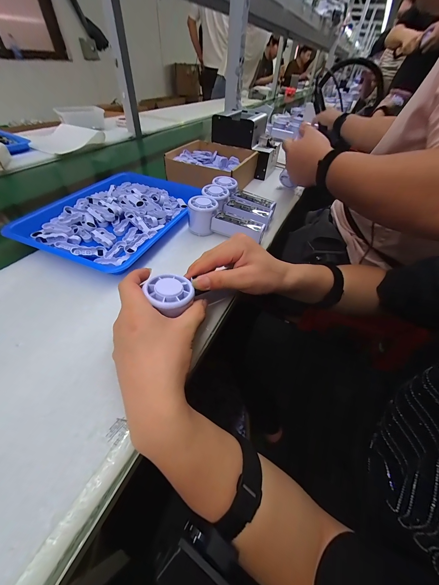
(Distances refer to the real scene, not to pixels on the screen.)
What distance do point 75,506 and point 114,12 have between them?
1.246m

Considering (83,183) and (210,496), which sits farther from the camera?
(83,183)

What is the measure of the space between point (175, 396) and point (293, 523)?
0.555ft

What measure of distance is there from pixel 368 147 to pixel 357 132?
0.229 feet

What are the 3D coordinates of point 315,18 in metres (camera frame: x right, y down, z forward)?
(0.592, -1.694, 1.357)

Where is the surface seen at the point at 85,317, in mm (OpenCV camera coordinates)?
(-178, 33, 292)

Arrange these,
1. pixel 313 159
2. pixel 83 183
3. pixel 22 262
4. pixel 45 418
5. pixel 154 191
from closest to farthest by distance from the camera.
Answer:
1. pixel 45 418
2. pixel 22 262
3. pixel 313 159
4. pixel 154 191
5. pixel 83 183

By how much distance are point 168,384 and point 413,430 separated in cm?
30.0

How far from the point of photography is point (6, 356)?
0.828 feet

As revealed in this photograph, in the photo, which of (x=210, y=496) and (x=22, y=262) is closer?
(x=210, y=496)

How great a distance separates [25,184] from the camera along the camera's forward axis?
0.658 m

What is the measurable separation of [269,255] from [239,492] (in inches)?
9.77

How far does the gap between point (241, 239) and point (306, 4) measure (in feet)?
5.394

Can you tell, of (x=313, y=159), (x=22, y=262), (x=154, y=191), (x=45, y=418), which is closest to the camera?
(x=45, y=418)

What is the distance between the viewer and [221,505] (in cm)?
18.2

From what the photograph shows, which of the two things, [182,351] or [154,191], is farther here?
[154,191]

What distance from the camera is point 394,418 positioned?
279 millimetres

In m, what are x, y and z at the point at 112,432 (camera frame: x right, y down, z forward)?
(-0.099, 0.130, 0.203)

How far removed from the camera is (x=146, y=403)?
0.573 ft

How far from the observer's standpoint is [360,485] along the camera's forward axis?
26.8 cm

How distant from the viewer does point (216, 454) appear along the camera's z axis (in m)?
0.184

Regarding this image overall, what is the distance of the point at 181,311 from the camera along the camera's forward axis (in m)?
0.236

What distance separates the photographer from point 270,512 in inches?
7.86
